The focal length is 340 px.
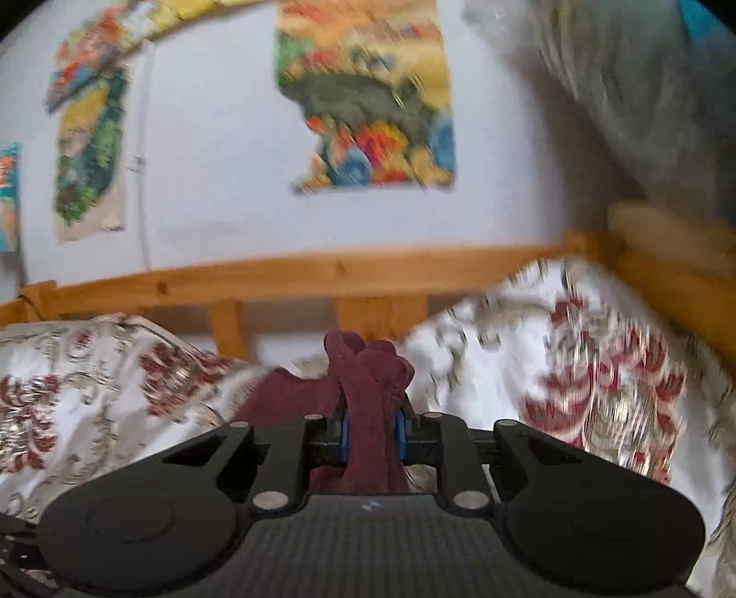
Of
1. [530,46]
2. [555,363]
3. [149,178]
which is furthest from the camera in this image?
[149,178]

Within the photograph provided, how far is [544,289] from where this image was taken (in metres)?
0.295

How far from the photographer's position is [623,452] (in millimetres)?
181

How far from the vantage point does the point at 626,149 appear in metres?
0.239

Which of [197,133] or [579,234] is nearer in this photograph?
[579,234]

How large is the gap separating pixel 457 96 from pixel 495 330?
1.173 feet

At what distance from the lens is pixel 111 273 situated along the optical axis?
51.8cm

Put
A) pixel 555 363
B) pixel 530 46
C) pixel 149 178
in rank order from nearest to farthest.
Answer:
pixel 555 363
pixel 530 46
pixel 149 178

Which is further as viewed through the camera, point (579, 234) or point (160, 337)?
point (160, 337)

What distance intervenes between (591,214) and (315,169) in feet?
1.424

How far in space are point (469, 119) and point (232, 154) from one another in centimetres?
36.2

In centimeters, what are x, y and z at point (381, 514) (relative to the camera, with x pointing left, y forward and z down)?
(-0.2, 5.6, 3.5)

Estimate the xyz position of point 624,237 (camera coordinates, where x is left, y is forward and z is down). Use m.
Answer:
(-0.342, 0.363, -0.114)

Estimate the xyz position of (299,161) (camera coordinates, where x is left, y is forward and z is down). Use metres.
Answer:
(0.107, 0.457, -0.235)

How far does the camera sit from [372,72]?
410 mm

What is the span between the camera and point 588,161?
16.57 inches

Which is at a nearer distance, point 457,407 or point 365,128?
point 457,407

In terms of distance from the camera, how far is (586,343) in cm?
24.0

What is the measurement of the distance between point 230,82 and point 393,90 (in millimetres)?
267

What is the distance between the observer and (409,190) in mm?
461

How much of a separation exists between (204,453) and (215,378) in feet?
1.263

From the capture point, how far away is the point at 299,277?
433 mm

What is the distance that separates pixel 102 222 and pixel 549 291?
2.436 feet
